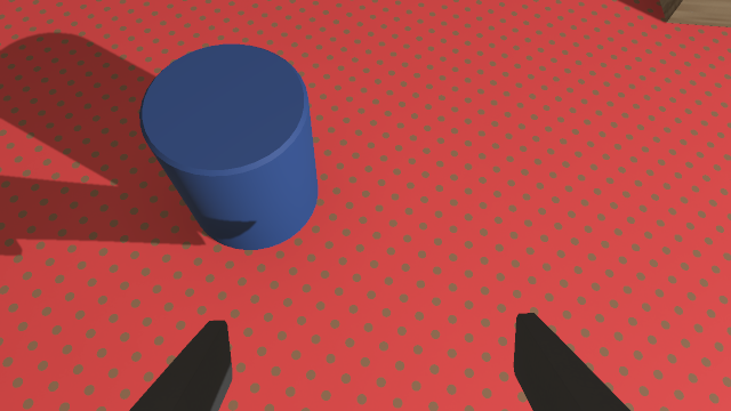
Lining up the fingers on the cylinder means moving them four centimetres to the left and four centimetres up.
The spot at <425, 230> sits nine centimetres from the gripper's fingertips.
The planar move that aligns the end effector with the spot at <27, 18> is eighteen centimetres to the left and nine centimetres up.
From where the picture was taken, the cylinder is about fifteen centimetres away.
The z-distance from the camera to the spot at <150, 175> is twenty-one centimetres.
